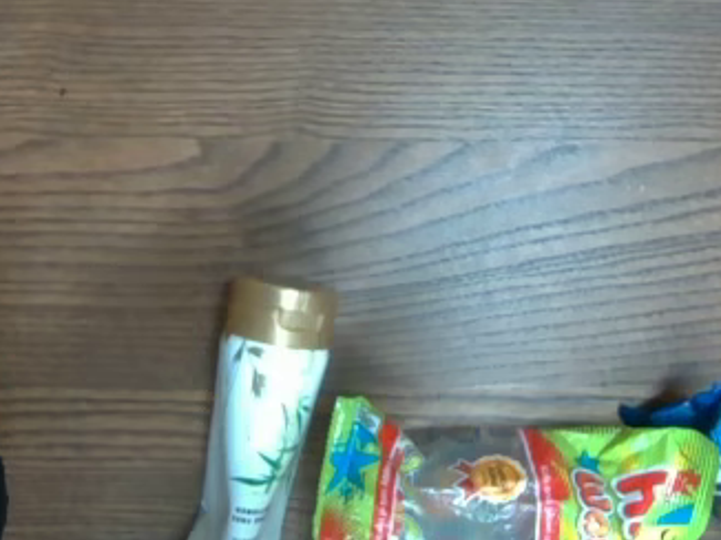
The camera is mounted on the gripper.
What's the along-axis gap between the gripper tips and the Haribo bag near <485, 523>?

Approx. 14.8 centimetres.

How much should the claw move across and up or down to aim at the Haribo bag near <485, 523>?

Right by 4.8 centimetres, then down by 17.8 centimetres.

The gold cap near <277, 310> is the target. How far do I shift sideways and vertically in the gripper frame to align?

Left by 4.0 centimetres, then down by 9.4 centimetres.

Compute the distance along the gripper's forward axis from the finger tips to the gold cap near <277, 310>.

Approx. 18.4 centimetres.

